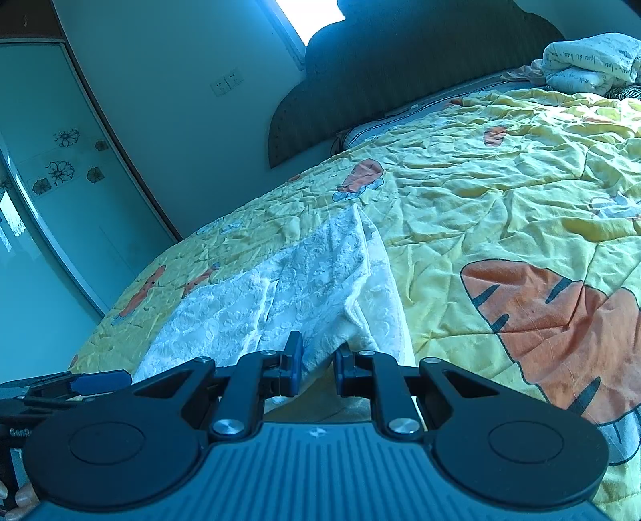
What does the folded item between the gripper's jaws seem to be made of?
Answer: Quilted fabric
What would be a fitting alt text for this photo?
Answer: A gripper holds part of a folded cloth on a bed with a patterned cover and a curved headboard.
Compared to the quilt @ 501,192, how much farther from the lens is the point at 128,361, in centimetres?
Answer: 11.8 centimetres
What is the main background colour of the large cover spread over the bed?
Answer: The large bed cover is mainly yellow.
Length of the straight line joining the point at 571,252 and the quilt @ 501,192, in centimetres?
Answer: 12.4 centimetres
